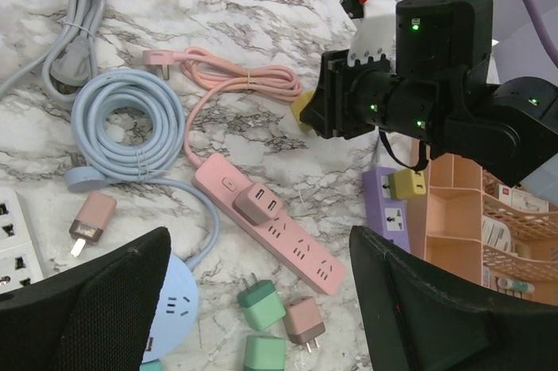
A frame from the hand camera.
How much farther forward along the gripper's axis is the yellow plug at x=406, y=180 than the fingertips in inches? Use a full sentence.
Looking down the gripper's axis, the fingertips are behind the yellow plug at x=406, y=180 by 9.5 inches.

On which side, left or right, of the fingers is the yellow plug at x=406, y=180? Use a full sentence.
Measured against the claw, the yellow plug at x=406, y=180 lies right.

